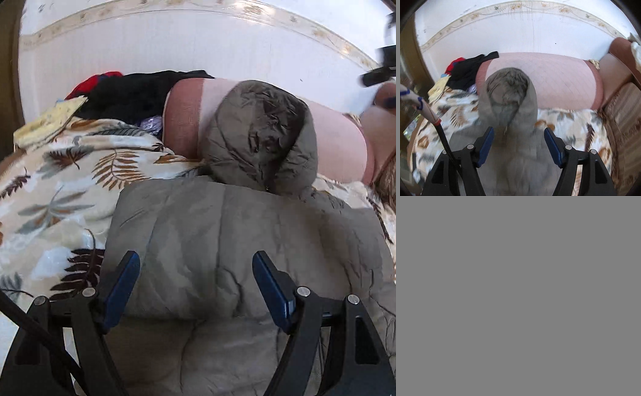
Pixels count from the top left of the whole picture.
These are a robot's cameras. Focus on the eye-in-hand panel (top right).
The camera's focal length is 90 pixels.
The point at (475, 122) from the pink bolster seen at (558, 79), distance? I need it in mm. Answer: about 450 mm
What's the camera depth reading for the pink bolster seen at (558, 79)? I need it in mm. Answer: about 415 mm
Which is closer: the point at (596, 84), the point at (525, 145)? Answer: the point at (525, 145)
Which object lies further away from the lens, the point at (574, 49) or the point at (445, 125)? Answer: the point at (574, 49)
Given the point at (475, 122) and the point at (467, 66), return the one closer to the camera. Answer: the point at (475, 122)
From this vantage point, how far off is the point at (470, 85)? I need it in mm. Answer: about 569 mm
